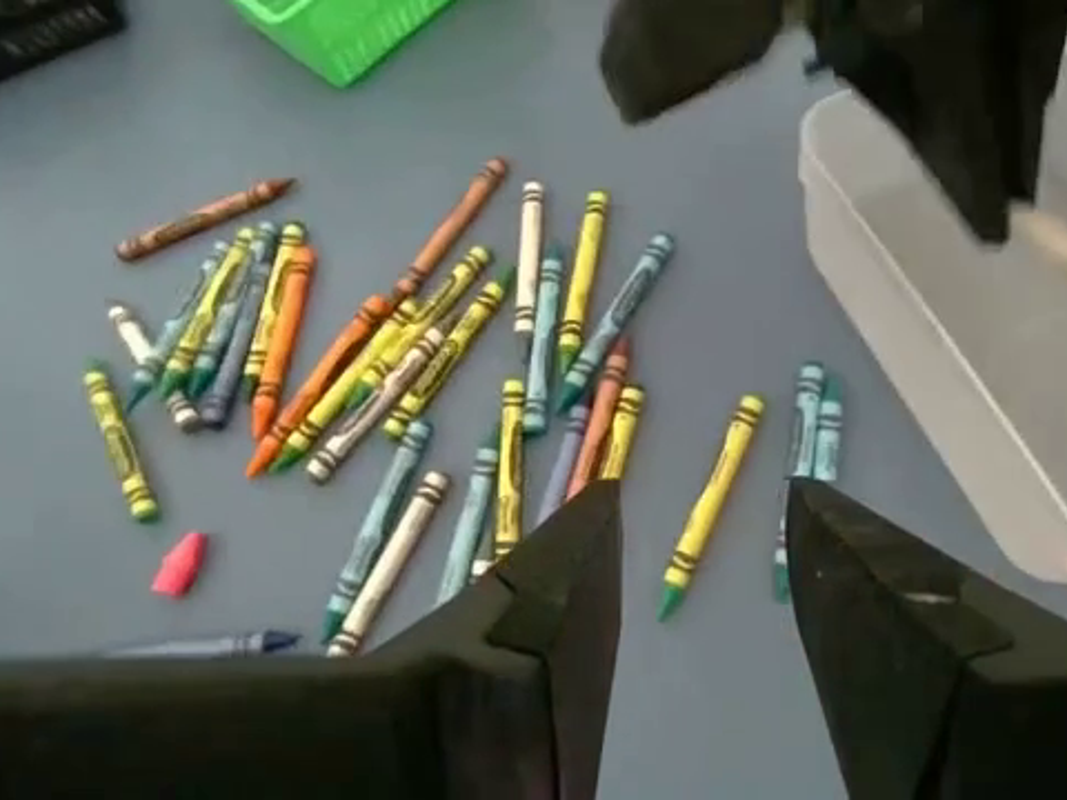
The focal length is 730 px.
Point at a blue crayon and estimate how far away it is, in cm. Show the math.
Location: (654, 256)
Opposite edges: (558, 410), (668, 235)
Span in the image = √((668 - 558)² + (410 - 235)²) = 207 px
Real span ≈ 9.0 cm
Depth = focal length × real span / span in the image = 730 × 9.0 / 207 = 31.7 cm
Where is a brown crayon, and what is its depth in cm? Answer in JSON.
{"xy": [145, 243], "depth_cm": 34.8}
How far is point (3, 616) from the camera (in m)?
0.289
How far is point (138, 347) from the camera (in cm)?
32.3
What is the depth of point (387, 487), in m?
0.285
